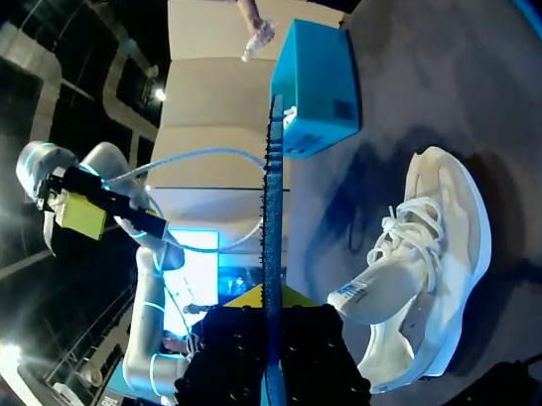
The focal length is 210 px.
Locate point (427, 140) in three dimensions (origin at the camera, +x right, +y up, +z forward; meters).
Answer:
(0.213, 0.087, 0.217)

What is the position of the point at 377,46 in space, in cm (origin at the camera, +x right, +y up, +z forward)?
(20.7, 31.0, 28.3)

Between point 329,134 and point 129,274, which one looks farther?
point 129,274

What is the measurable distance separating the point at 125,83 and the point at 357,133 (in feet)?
18.68

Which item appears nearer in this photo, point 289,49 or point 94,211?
point 94,211

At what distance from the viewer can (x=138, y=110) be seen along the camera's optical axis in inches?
172.74

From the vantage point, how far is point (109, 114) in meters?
3.37

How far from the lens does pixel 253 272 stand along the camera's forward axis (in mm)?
2295

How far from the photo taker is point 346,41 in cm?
38.3

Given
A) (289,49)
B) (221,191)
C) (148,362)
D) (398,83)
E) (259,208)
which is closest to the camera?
(398,83)

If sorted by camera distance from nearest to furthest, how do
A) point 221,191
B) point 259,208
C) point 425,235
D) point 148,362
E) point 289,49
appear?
point 425,235 < point 148,362 < point 289,49 < point 221,191 < point 259,208

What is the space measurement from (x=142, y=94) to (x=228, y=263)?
512.2cm

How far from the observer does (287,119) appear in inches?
22.24

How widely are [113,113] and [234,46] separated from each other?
371.1cm

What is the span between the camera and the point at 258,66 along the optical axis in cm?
194.6

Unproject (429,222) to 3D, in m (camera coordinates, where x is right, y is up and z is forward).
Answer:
(0.140, -0.017, 0.145)

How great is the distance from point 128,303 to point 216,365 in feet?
20.79

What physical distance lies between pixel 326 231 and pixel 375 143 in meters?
0.30

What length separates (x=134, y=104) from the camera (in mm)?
4167

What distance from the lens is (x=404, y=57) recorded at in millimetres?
224

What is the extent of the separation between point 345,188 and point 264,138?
165.3 centimetres

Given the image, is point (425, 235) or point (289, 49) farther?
point (289, 49)

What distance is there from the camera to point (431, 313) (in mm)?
120
